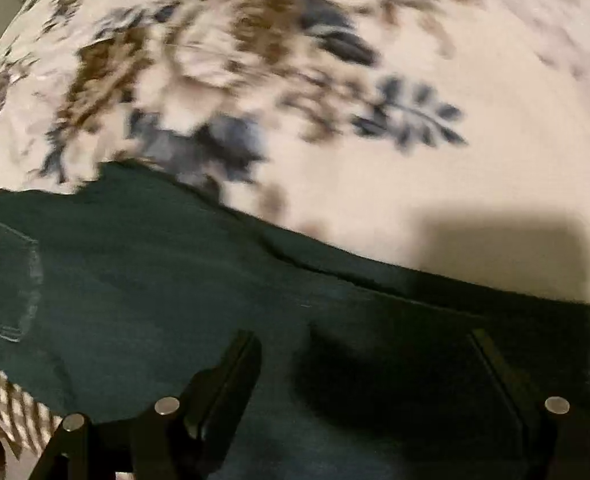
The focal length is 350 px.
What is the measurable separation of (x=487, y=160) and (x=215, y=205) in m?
0.167

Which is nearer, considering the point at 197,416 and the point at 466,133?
the point at 197,416

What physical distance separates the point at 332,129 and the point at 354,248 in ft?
0.249

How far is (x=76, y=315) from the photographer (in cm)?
21.5

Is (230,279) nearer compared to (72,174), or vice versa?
(230,279)

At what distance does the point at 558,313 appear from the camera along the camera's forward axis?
0.142 metres

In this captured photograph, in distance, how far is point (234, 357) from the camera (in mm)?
102

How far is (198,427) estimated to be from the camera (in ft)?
0.244

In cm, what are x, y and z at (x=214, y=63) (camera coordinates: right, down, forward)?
(-6.9, -13.8, 25.0)

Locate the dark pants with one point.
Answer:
(299, 337)

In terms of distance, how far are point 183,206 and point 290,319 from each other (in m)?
0.098

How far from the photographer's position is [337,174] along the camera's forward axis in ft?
0.661

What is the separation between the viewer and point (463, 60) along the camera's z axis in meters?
0.195

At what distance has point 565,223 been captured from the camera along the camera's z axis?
0.155 m

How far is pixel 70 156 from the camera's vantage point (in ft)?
0.902

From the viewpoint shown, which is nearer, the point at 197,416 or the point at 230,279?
the point at 197,416

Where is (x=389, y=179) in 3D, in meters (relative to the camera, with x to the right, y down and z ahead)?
(0.053, -0.034, 0.192)

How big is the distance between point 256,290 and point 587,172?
8.28 inches
